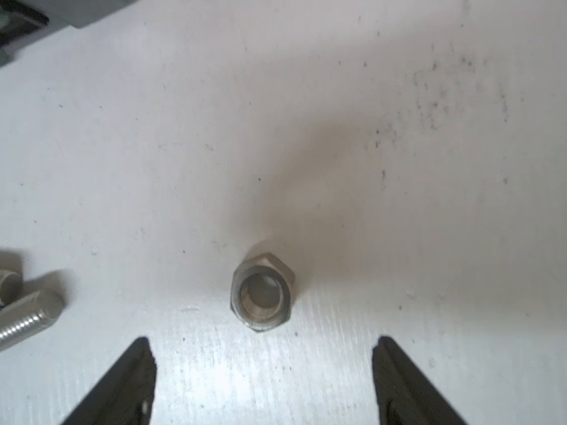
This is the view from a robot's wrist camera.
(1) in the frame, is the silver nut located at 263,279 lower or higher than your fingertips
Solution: higher
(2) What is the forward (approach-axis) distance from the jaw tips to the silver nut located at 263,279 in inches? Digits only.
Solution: 1.5
